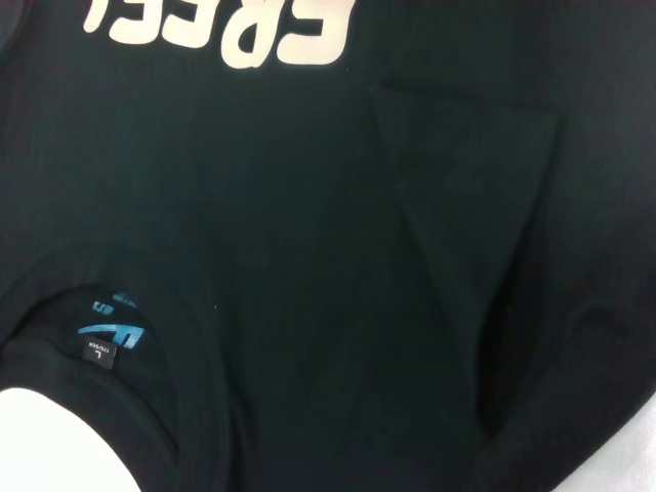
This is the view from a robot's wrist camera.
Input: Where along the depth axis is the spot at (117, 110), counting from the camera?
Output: 32.3cm.
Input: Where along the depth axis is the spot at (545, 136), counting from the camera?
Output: 21.2cm.
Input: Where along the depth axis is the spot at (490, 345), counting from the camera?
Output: 20.8cm.
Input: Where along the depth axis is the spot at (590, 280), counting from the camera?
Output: 19.7cm.
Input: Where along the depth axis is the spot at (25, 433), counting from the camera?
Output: 30.9cm.
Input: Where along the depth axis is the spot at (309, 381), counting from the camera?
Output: 23.8cm.
